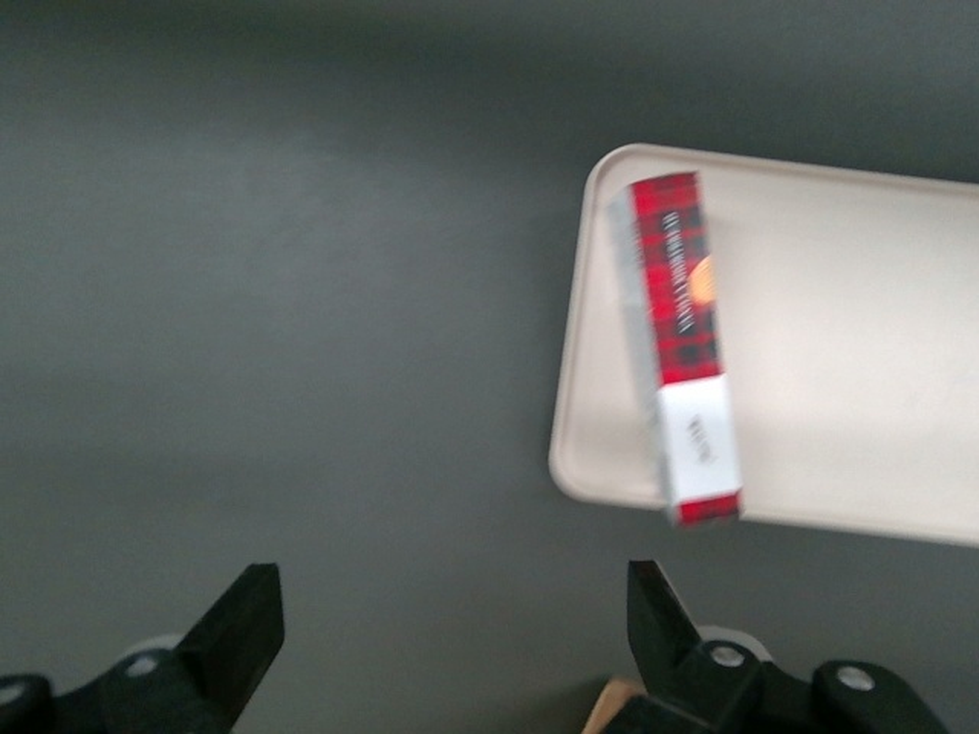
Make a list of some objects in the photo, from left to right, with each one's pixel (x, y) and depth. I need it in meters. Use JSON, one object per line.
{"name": "red plaid box", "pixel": [666, 272], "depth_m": 0.394}
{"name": "beige tray", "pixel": [848, 302], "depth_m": 0.444}

